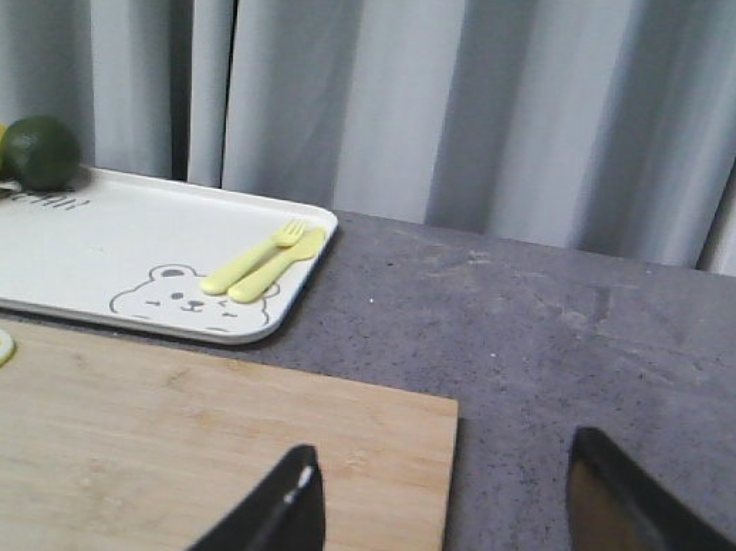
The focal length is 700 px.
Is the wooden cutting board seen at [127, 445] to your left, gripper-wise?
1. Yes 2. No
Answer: 1
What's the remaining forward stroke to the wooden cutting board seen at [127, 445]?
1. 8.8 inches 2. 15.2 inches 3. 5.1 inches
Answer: 1
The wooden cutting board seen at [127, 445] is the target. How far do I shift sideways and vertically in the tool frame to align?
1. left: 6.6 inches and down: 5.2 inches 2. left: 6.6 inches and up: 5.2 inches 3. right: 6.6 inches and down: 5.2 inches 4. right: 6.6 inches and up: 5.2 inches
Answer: 1
